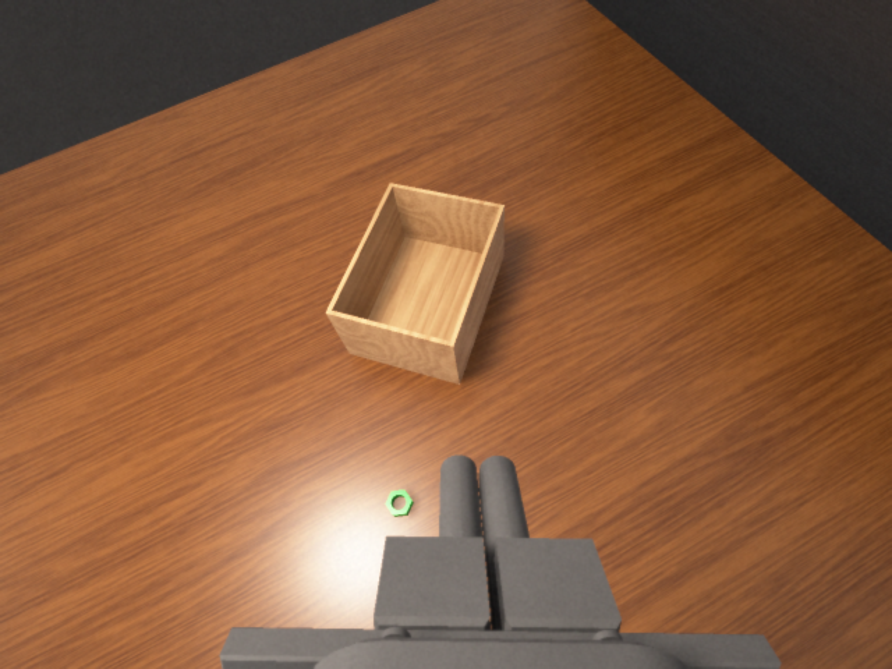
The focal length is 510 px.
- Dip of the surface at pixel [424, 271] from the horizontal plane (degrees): 0
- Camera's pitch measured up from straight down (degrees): 28
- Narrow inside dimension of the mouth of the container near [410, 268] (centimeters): 10.5
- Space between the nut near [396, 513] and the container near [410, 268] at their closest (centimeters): 10.6
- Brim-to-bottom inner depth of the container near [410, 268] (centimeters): 7.6
